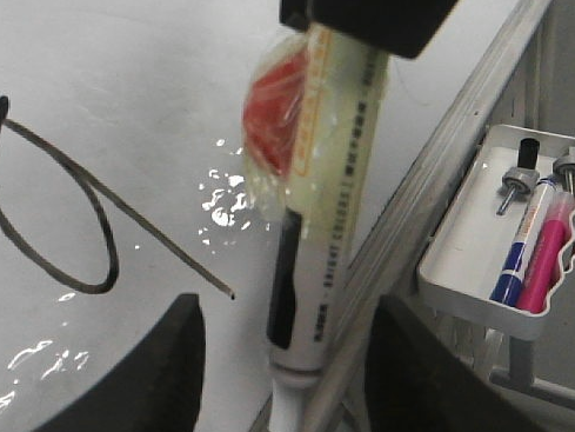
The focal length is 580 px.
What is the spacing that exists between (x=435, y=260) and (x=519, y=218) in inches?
3.40

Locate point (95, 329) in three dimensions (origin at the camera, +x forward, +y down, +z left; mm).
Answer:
(171, 32, 55)

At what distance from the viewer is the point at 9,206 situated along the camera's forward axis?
170mm

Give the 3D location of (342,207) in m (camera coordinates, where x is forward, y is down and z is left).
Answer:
(0.116, -0.002, -0.011)

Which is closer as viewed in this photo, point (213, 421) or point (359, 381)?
point (213, 421)

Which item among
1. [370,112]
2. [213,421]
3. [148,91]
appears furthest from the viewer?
[148,91]

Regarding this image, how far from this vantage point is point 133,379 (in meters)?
0.083

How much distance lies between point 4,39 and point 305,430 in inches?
6.21

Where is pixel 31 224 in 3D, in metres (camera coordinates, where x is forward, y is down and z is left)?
(0.171, 0.002, 0.075)

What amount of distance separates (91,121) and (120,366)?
124 millimetres

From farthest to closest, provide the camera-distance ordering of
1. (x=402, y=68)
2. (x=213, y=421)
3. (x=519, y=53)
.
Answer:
(x=519, y=53)
(x=402, y=68)
(x=213, y=421)

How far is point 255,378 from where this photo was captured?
0.192 meters

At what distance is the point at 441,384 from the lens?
0.273ft

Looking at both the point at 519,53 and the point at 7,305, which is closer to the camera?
the point at 7,305

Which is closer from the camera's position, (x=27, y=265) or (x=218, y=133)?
(x=27, y=265)

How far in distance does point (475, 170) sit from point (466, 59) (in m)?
0.206

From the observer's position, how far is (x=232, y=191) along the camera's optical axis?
0.210 metres

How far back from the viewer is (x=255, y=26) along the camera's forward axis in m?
0.245

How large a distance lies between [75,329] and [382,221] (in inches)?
4.98

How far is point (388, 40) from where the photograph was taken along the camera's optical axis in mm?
99

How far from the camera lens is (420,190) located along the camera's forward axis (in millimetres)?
256

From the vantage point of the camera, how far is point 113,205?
0.186 m

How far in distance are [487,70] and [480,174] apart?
19.9 centimetres
